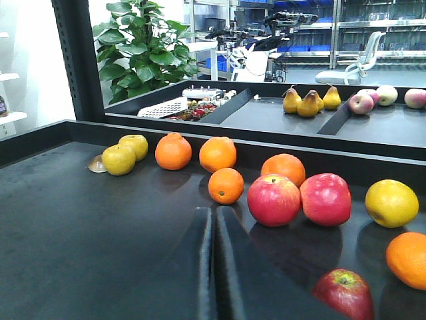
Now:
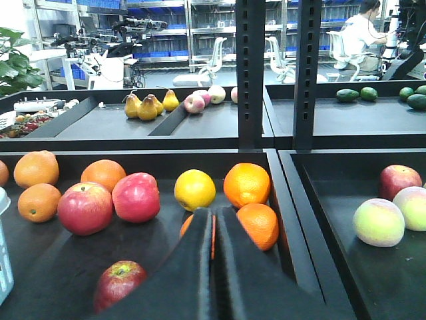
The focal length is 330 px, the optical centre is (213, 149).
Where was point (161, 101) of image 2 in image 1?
[321, 98]
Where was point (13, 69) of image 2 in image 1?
[177, 58]
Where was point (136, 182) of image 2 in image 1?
[328, 183]
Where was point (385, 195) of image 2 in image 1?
out of view
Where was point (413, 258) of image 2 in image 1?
out of view
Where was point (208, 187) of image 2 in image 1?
[411, 203]
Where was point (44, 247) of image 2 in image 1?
hidden
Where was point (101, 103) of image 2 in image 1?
[256, 96]
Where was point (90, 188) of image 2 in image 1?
[281, 181]
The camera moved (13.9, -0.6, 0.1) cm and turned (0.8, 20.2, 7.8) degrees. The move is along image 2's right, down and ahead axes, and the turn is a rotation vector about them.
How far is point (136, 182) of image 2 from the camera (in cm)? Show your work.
Match in image 1: (328, 183)
Lens distortion: small
Corrected for the turn = (328, 183) rotated by (-0.8, -20.2, -7.8) degrees = (211, 178)
Parallax in x = 211 - 136 = 75 px
Pixels from centre = 211 - 213 = -2 px
Depth = (focal length * move right - pixels from centre * move ahead) / parallax = (330 * 13.9 - (-2) * 0.1) / 75 = (4587 - (-0.2)) / 75 = 4587.2 / 75 = 61.2 cm
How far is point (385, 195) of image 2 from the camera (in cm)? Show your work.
Match in image 1: out of view, so can't triangulate
Depth ≈ 67.0 cm
